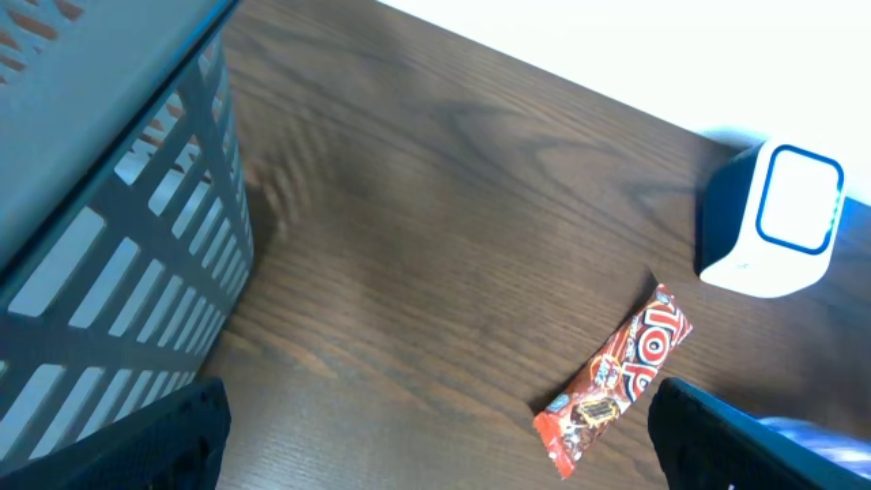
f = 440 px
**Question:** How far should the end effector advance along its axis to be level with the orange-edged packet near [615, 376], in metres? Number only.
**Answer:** 0.197

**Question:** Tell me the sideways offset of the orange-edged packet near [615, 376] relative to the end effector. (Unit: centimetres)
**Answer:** right 14.1

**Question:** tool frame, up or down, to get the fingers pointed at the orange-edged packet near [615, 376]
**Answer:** down

